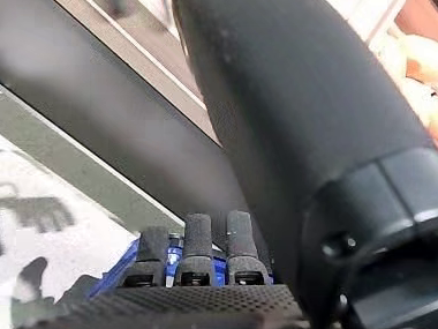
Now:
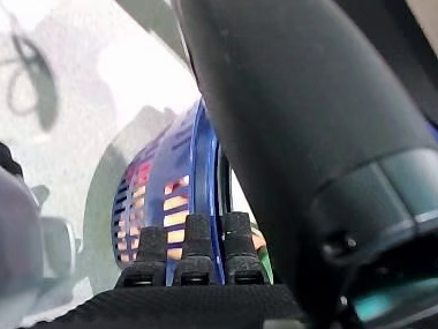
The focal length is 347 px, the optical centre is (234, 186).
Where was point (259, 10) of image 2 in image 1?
on the gripper
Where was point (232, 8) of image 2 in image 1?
on the gripper
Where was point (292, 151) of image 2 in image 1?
on the gripper
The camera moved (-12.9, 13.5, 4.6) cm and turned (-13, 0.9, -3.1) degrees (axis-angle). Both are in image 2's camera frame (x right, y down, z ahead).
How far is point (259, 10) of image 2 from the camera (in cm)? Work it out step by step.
In image 1: it moves with the camera, so can't triangulate
Depth by eye ≈ 5.9 cm
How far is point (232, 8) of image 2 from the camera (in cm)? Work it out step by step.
In image 1: it moves with the camera, so can't triangulate
Depth by eye ≈ 6.1 cm
